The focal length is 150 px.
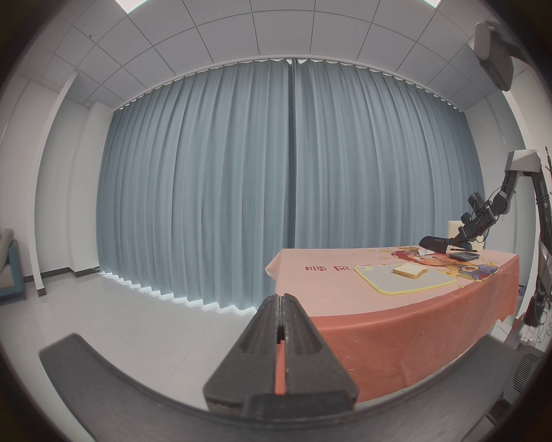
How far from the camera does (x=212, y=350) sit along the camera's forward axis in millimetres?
794

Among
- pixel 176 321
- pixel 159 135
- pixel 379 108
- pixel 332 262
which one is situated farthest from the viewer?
pixel 159 135

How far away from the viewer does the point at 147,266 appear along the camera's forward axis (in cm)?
135.4

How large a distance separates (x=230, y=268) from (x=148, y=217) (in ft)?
3.633

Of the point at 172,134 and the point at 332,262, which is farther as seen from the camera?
the point at 172,134

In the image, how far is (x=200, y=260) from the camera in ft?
4.318

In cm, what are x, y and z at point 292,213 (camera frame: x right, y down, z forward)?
(14.1, -6.0, 125.1)

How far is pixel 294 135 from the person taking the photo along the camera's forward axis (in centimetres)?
125.1

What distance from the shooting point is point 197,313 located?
47.50 inches

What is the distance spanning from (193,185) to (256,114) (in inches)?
36.37

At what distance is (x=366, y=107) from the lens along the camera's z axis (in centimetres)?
120.5

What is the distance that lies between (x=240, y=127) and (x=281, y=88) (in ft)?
2.089

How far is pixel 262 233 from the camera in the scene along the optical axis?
4.091ft

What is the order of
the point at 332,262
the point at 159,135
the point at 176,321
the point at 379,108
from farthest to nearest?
the point at 159,135 > the point at 379,108 > the point at 176,321 > the point at 332,262

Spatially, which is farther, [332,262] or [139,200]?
[139,200]

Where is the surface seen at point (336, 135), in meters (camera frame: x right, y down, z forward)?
(0.570, -0.807, 1.238)

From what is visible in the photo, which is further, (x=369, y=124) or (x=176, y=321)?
(x=369, y=124)

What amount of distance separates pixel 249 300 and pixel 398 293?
1.390 metres

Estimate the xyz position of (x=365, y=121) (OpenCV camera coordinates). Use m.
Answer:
(0.915, -1.016, 1.209)

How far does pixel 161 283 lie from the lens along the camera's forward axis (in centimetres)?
137.3

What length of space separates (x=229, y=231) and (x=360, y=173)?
131.1 cm

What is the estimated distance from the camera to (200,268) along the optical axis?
1322 millimetres

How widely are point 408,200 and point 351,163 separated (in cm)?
71.5
